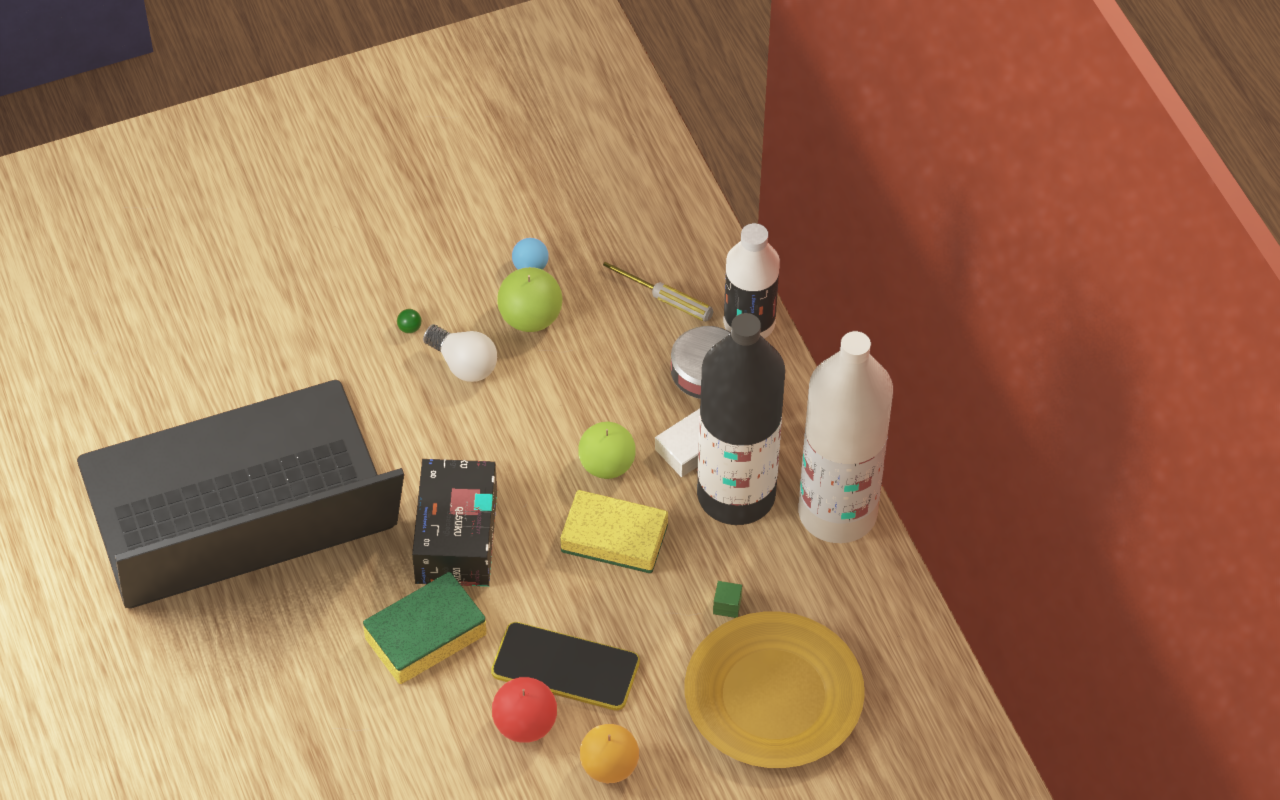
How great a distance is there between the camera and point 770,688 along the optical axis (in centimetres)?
325.5

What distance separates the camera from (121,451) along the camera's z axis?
3.42m

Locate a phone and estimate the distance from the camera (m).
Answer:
[567, 665], 3.265 m

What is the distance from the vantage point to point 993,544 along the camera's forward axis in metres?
3.87

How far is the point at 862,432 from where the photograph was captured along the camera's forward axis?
125.77 inches

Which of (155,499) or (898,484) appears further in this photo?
(898,484)

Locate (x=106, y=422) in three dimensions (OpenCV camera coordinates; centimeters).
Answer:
(-60.2, 2.5, 345.4)

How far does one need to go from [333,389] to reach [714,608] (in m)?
0.52

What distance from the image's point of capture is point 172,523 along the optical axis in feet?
11.03

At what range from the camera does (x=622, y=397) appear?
11.412 feet

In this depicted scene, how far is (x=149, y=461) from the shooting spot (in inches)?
134.21

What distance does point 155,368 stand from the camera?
349.8 cm

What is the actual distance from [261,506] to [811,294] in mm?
1147

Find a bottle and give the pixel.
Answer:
(752, 279)

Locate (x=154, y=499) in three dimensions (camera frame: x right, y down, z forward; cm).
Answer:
(-53.6, 11.0, 337.8)

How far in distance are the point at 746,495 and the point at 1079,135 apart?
53.0 cm

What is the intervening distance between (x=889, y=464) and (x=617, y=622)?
0.96m

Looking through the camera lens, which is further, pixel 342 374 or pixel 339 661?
pixel 342 374
